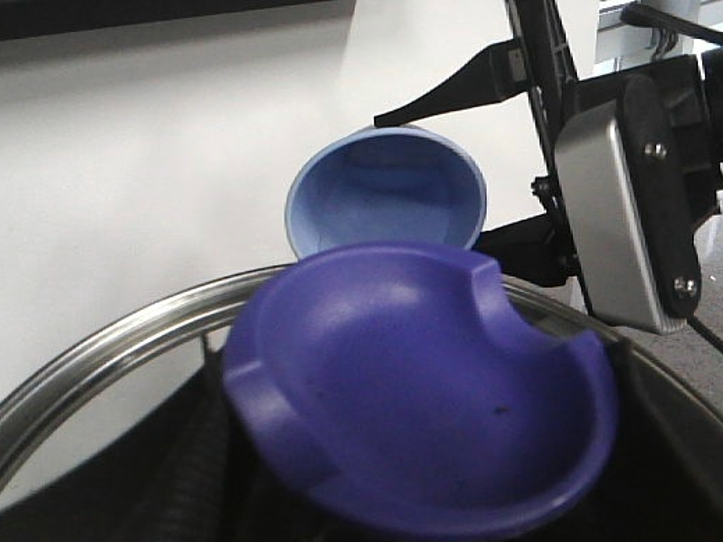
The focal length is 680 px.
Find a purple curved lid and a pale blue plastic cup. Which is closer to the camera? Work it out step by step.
Purple curved lid: at (394, 389), depth ~ 8.9 cm
Pale blue plastic cup: at (385, 184), depth ~ 33.7 cm
Depths: 8.9 < 33.7
Closer: purple curved lid
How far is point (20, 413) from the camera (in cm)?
17.5
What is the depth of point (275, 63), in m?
0.480
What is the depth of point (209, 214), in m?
0.475
